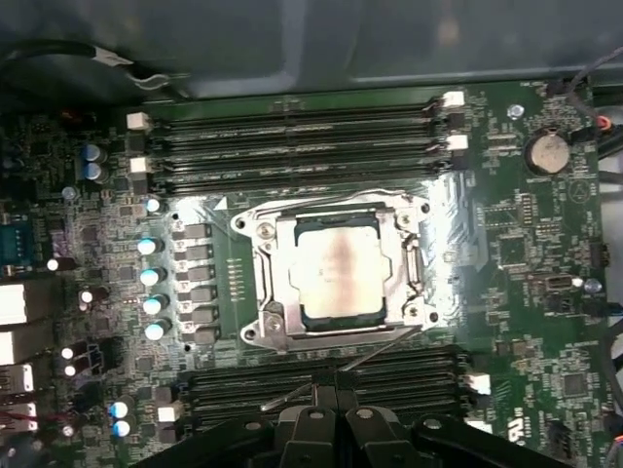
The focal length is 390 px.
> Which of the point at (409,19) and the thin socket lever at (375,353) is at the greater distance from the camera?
thin socket lever at (375,353)
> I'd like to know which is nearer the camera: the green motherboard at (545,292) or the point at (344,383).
point at (344,383)
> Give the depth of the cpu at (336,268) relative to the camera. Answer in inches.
7.5
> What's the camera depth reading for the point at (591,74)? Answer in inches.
7.8
